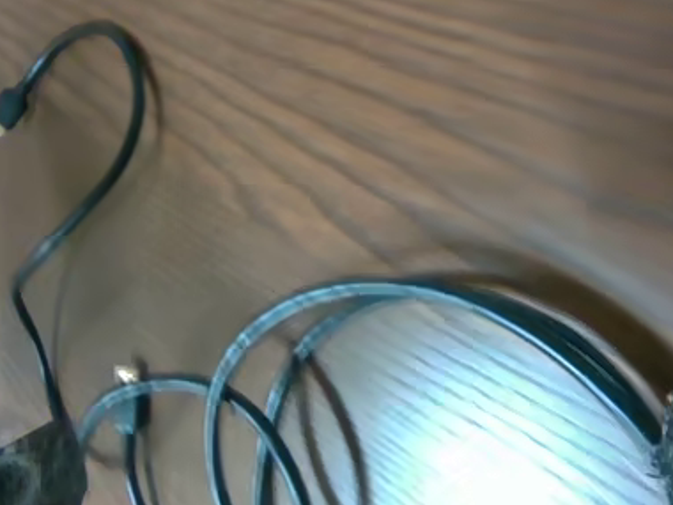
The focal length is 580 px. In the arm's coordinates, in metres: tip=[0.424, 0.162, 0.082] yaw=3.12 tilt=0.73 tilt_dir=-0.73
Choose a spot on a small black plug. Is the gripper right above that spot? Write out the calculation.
Small black plug: at (11, 103)
Spot straight below the gripper: (533, 392)
Offset right in the image: about -0.301 m
Offset up in the image: about 0.136 m
Image right, in the arm's axes = (cos(yaw), sin(yaw)) = (cos(3.12), sin(3.12)) = (-1.000, 0.022)
Image up, in the arm's axes = (-sin(yaw), cos(yaw)) = (-0.022, -1.000)
Move = offset right * image right + offset up * image up = -0.301 * (-1.000, 0.022) + 0.136 * (-0.022, -1.000) = (0.298, -0.143) m
New position = tip + move = (0.424, 0.162) + (0.298, -0.143) = (0.722, 0.019) m
Length of the move = sqrt(0.298^2 + (-0.143)^2) = 0.331 m
Lined up (within 0.02 m)? 0.331 >= 0.02, so no
